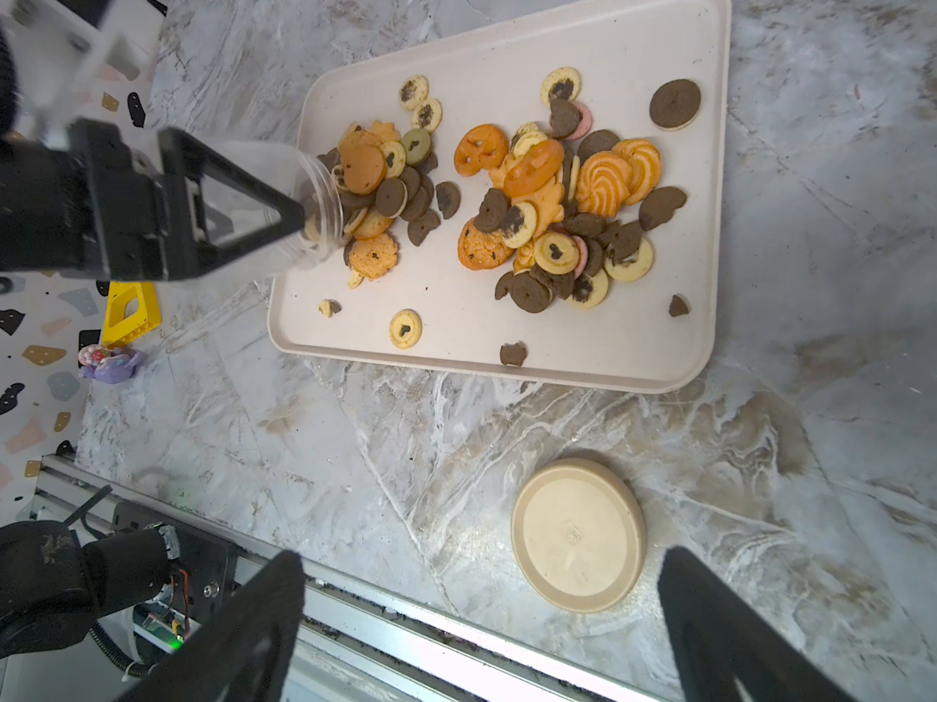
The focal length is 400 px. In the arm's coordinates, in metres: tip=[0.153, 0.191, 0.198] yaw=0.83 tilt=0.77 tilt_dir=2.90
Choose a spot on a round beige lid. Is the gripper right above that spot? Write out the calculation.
Round beige lid: pixel (577, 517)
Spot straight below the gripper: (601, 483)
Error right in the image ≈ -0.016 m
Error up in the image ≈ -0.020 m
Image right, in the arm's axes = (cos(yaw), sin(yaw)) = (cos(0.83), sin(0.83)) = (0.675, 0.738)
Image up, in the arm's axes = (-sin(yaw), cos(yaw)) = (-0.738, 0.675)
Move = error right × image right + error up × image up = -0.016 × (0.675, 0.738) + (-0.020) × (-0.738, 0.675) = (0.004, -0.025) m
New position = tip + move = (0.153, 0.191) + (0.004, -0.025) = (0.157, 0.166) m
Length of the move = √(0.004² + (-0.025)²) = 0.025 m
Lined up (within 0.02 m)? 0.025 ≥ 0.02, so no
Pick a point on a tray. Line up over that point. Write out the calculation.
Tray: pixel (636, 38)
Spot straight below the gripper: (601, 483)
Error right in the image ≈ 0.038 m
Error up in the image ≈ 0.288 m
Image right, in the arm's axes = (cos(yaw), sin(yaw)) = (cos(0.83), sin(0.83)) = (0.675, 0.738)
Image up, in the arm's axes = (-sin(yaw), cos(yaw)) = (-0.738, 0.675)
Move = error right × image right + error up × image up = 0.038 × (0.675, 0.738) + 0.288 × (-0.738, 0.675) = (-0.187, 0.222) m
New position = tip + move = (0.153, 0.191) + (-0.187, 0.222) = (-0.034, 0.413) m
Length of the move = √((-0.187)² + 0.222²) = 0.290 m
Lined up before the move (within 0.02 m)? 0.290 ≥ 0.02, so no
